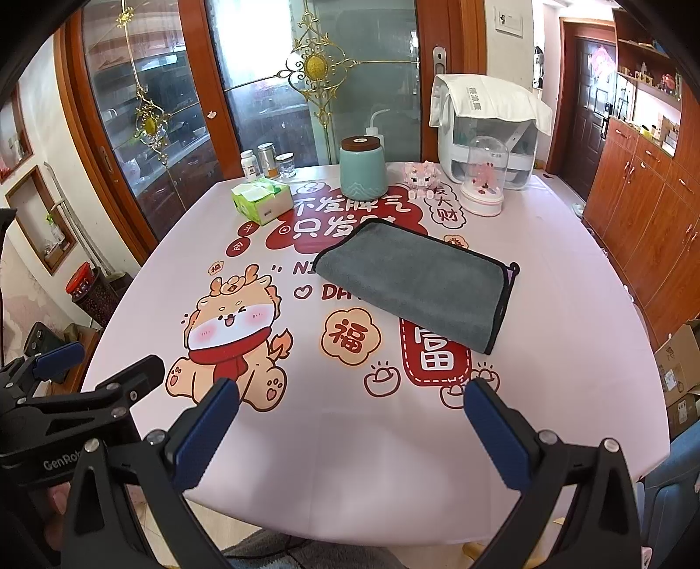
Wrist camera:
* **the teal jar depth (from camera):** 52.5 cm.
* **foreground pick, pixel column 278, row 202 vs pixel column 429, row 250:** Pixel column 429, row 250.
